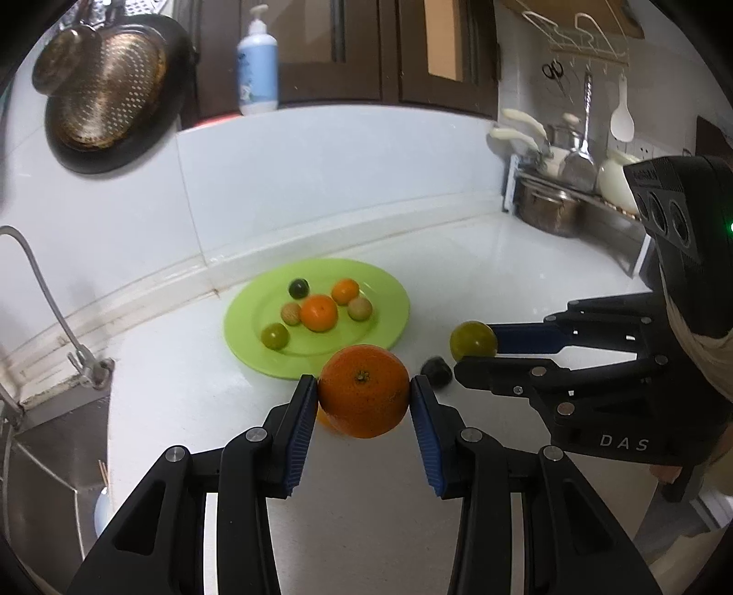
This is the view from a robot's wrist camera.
Suppose the picture is reflected across a vertical line. Would the green fruit at (472,338) then sit to the right or left of the orange at (362,383)?
1) left
2) right
=> 1
To close the gap between the orange at (362,383) and the green fruit at (472,338) by moving only the green fruit at (472,338), which way should the arm slide it in the image, right or left?
1) right
2) left
=> 2
